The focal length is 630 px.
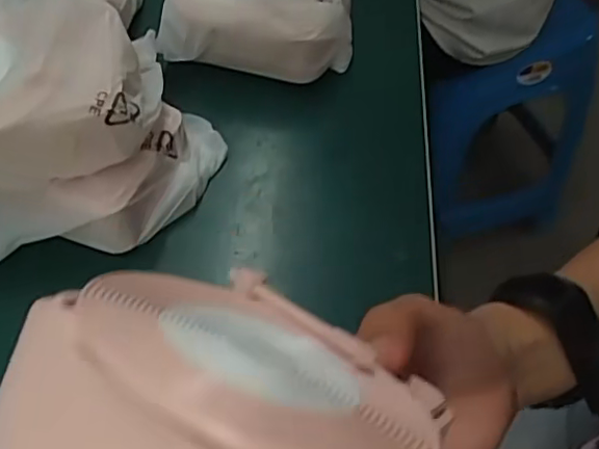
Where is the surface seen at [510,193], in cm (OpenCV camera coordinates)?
(37.2, -5.7, 115.6)

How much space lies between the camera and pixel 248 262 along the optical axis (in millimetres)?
397

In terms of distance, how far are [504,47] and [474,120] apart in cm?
16.3

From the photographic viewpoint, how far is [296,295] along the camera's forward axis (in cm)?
41.1

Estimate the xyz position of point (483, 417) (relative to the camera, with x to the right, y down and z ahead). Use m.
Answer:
(0.077, 0.082, 0.279)

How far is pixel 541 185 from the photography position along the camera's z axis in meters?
1.187

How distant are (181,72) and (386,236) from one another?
0.199 meters

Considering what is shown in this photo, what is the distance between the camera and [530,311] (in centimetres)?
31.9

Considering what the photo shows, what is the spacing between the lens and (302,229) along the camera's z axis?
16.33 inches

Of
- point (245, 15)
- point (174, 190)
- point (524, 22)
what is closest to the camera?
point (174, 190)

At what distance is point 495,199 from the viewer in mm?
1146

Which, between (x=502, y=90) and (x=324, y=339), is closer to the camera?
(x=324, y=339)

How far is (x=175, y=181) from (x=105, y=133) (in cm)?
6.9

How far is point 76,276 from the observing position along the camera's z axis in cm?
38.7

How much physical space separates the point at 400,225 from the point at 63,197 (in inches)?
8.60

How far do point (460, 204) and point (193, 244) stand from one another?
0.794 m

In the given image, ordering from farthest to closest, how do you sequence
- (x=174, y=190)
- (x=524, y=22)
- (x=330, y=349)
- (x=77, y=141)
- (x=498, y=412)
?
(x=524, y=22), (x=174, y=190), (x=77, y=141), (x=498, y=412), (x=330, y=349)

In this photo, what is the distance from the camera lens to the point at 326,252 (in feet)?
1.367

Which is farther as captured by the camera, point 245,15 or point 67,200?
point 245,15

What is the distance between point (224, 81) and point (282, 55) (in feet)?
0.182

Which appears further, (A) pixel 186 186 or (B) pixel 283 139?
(B) pixel 283 139

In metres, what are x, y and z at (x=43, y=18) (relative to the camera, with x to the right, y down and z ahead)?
(-0.151, -0.122, 0.353)

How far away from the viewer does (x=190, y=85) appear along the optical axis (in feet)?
1.541
